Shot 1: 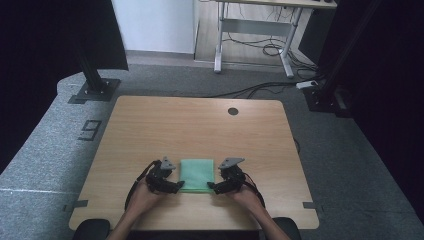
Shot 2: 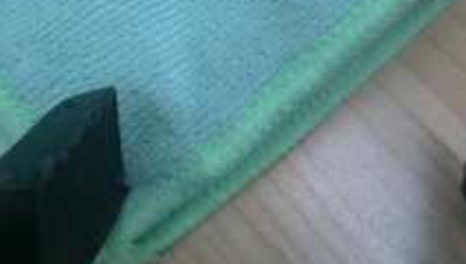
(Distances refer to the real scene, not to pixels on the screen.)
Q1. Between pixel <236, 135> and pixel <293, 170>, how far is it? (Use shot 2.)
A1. 1.9 centimetres

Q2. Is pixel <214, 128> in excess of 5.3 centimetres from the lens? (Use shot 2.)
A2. yes

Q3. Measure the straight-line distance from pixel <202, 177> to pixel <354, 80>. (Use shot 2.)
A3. 4.5 centimetres

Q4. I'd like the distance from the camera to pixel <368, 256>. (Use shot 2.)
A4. 10.4 centimetres

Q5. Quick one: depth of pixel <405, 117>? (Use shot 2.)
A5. 11.4 centimetres

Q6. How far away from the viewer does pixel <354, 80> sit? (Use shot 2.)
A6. 11.6 centimetres

